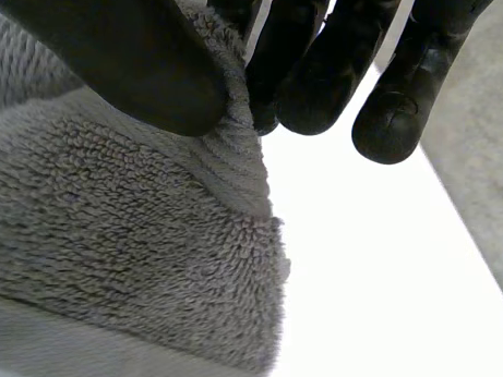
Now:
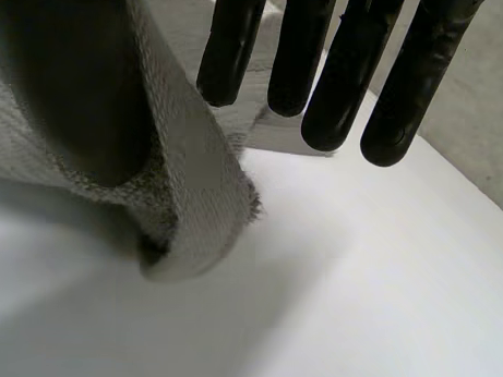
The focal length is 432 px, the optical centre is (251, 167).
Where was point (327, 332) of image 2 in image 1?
out of view
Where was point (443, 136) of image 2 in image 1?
out of view
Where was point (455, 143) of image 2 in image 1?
out of view
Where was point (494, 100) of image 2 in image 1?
out of view
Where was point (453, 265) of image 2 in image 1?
out of view
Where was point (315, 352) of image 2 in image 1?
out of view
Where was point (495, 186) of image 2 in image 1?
out of view
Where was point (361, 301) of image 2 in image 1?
out of view
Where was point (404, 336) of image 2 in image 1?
out of view
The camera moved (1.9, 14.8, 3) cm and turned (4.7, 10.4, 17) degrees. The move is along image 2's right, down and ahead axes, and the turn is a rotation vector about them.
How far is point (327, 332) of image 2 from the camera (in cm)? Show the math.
Same point in image 1: out of view, so can't triangulate
Depth ≈ 24.1 cm
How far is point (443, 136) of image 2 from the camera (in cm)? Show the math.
Same point in image 1: out of view, so can't triangulate
Depth ≈ 57.8 cm
